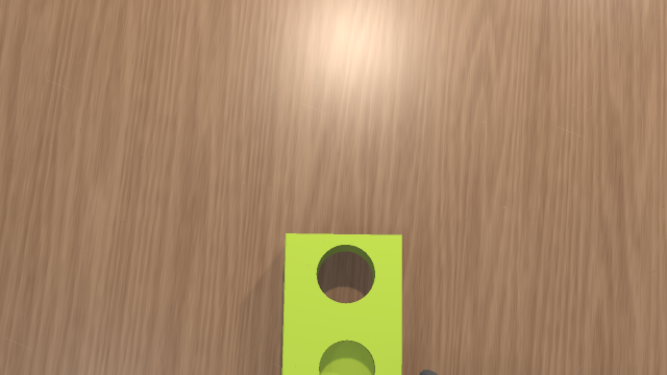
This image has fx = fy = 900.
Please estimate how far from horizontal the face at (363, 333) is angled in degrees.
0
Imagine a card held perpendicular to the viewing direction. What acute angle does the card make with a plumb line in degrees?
79
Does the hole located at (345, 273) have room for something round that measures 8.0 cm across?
no
